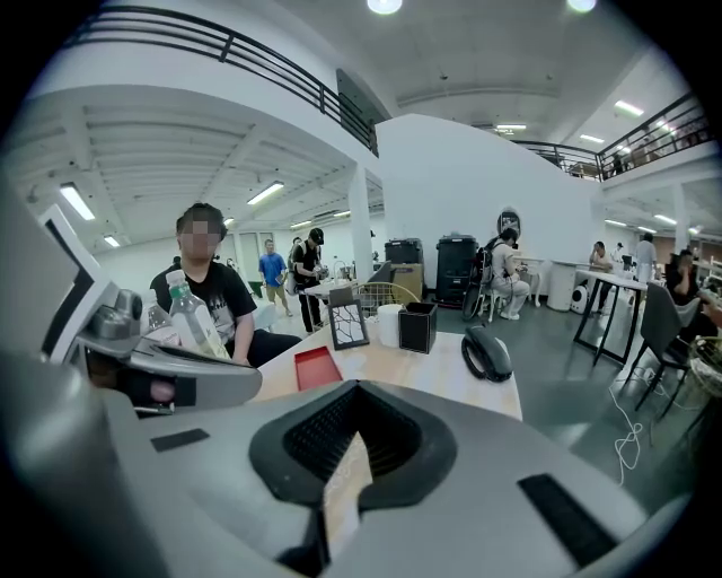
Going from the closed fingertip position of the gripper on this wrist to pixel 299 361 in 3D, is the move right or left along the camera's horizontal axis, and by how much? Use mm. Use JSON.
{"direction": "left", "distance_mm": 169}

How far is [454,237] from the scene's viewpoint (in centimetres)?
212.3

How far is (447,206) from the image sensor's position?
99.39 inches

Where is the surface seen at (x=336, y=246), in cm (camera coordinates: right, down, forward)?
(-73.1, -144.9, 498.4)

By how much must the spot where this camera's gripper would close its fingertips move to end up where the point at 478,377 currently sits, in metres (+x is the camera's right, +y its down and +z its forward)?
(0.268, 0.131, 0.206)

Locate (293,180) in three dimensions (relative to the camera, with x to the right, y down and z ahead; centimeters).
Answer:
(-132.0, -226.0, 285.5)

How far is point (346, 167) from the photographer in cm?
240.0

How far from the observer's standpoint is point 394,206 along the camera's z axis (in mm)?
2954

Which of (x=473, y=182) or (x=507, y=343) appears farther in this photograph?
(x=473, y=182)

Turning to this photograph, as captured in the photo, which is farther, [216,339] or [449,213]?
[449,213]

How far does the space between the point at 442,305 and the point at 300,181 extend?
11.530 feet

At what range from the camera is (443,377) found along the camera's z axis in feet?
1.113

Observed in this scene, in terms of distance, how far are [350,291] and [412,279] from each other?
6.213 feet

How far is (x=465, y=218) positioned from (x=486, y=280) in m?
1.372

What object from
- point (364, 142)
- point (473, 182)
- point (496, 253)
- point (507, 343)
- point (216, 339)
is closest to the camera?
point (216, 339)

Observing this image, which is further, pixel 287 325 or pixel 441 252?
pixel 287 325

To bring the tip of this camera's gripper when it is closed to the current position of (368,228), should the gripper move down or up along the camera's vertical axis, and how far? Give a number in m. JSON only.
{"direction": "up", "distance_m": 1.110}

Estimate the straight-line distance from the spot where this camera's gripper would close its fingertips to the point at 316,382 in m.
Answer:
0.322

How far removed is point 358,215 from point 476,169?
2.186 metres

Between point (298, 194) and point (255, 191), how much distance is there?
91.8 cm

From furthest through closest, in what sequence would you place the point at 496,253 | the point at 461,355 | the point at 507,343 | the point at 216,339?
the point at 496,253 > the point at 507,343 > the point at 461,355 > the point at 216,339

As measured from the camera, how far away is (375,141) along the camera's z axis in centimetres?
284.7

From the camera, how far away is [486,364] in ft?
1.037

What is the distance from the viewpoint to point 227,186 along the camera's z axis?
227.6 centimetres

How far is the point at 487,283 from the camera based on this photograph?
1718 mm

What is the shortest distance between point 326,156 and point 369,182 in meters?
1.353

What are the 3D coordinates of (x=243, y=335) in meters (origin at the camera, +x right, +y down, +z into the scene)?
(-0.525, 0.183, 0.661)
